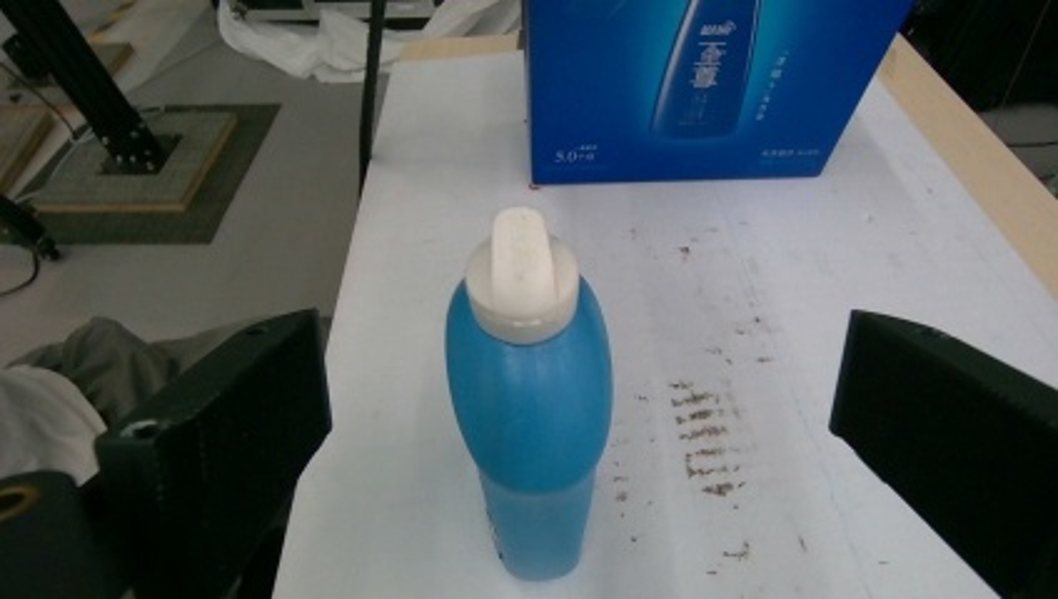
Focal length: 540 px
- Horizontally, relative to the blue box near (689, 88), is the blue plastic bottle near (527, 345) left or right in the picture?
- Left
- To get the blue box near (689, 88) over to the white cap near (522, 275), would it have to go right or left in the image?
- Left
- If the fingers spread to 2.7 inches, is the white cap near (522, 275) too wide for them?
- No
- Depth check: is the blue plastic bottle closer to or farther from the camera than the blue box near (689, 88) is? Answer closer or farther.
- Closer
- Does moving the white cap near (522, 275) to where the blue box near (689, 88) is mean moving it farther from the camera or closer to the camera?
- Farther
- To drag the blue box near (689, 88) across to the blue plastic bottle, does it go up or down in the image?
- Down
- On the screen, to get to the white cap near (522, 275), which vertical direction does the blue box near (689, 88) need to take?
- Down
